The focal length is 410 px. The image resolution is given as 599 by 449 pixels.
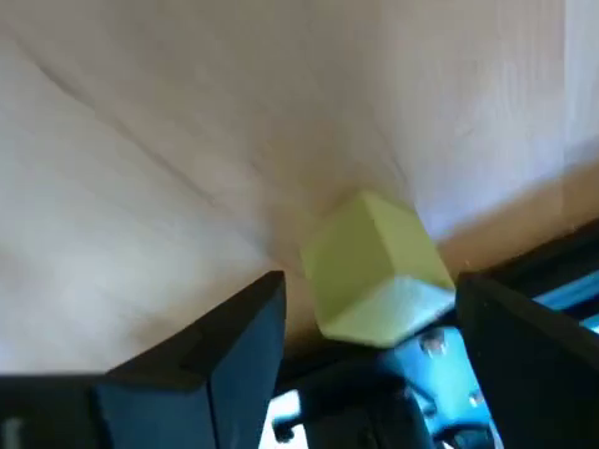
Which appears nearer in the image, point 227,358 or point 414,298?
point 227,358

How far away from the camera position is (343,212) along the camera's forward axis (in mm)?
114

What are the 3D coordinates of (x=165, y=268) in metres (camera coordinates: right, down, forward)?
(-0.037, 0.012, 0.118)

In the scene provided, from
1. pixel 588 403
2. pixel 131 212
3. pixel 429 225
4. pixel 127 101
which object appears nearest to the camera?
pixel 588 403

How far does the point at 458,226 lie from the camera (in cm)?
13.2

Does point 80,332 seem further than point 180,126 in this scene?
Yes

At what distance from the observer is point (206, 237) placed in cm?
11.1

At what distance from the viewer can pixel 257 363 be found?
79 mm

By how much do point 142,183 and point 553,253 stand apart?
0.147m

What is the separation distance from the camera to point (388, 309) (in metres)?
0.104

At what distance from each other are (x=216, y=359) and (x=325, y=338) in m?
0.113

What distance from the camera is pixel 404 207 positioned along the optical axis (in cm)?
11.9

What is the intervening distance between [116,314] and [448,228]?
0.108m

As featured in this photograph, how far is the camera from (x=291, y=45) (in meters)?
0.077

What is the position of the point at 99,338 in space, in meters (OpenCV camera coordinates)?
(-0.065, 0.037, 0.137)

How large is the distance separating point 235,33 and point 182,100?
0.055 ft

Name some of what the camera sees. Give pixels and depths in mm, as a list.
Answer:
- light green block (374,267): 100 mm

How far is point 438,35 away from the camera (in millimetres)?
80
